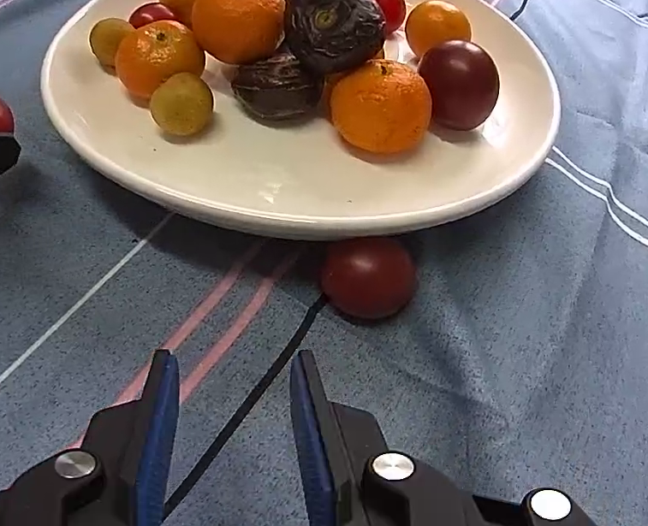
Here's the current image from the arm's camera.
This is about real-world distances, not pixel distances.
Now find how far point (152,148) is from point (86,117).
Best guess: 3.5 centimetres.

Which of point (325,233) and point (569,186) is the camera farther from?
Point (569,186) lies farther out.

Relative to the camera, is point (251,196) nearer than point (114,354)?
no

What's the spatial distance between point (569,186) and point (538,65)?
roughly 6.5 centimetres

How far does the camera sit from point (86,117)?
21.1 centimetres, roughly.

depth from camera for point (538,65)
It's roughly 24.7 centimetres from the lens.

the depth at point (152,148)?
The camera is 21.7 centimetres from point (152,148).

